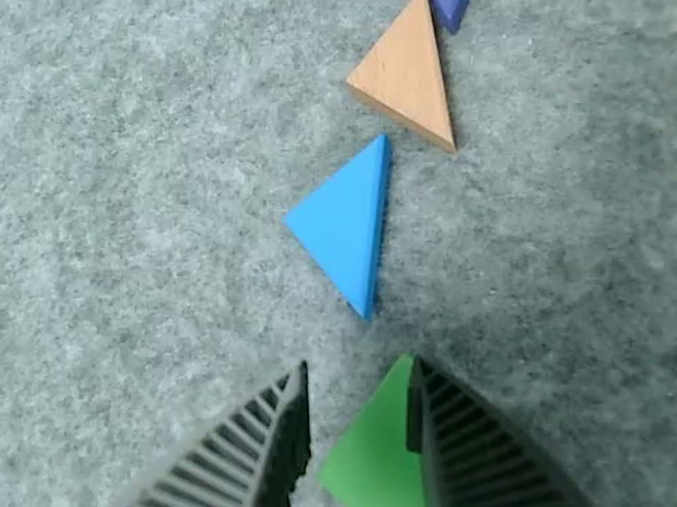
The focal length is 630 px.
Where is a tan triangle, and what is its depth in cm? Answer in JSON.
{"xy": [399, 81], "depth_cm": 16.3}
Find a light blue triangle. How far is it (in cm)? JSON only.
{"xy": [337, 222], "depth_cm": 16.2}
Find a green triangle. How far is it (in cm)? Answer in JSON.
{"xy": [371, 472], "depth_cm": 14.0}
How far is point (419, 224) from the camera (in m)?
0.161
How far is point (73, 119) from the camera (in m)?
0.208
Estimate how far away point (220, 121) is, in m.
0.189
